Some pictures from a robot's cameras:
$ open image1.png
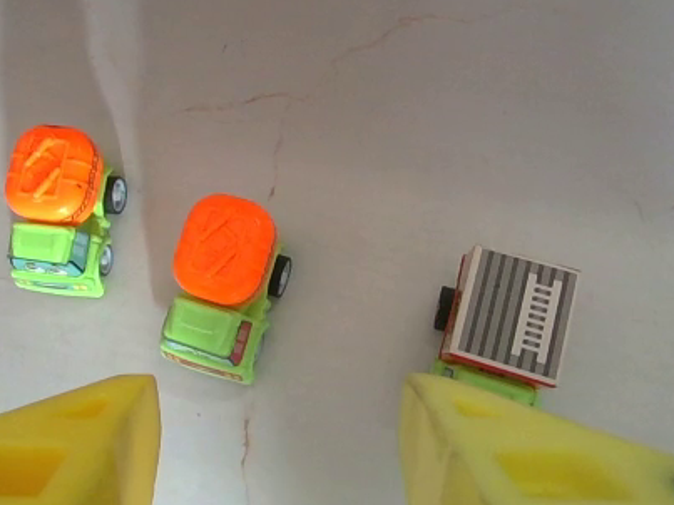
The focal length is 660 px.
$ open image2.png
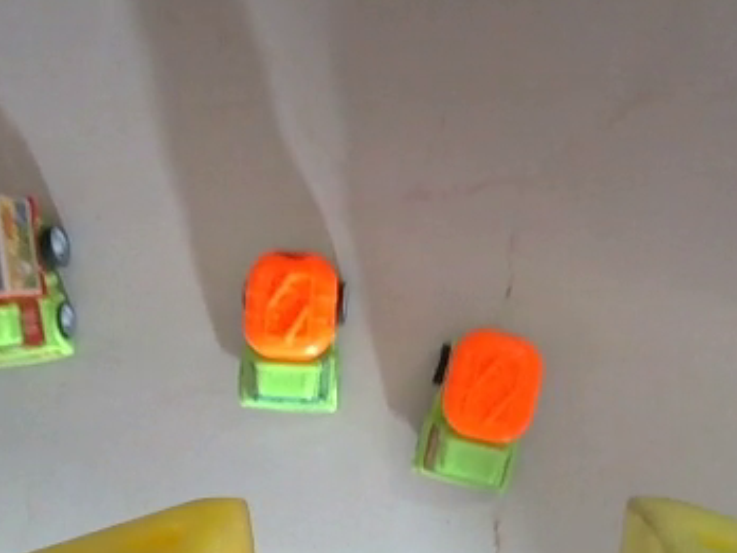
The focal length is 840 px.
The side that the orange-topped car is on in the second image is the right.
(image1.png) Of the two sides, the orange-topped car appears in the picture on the left.
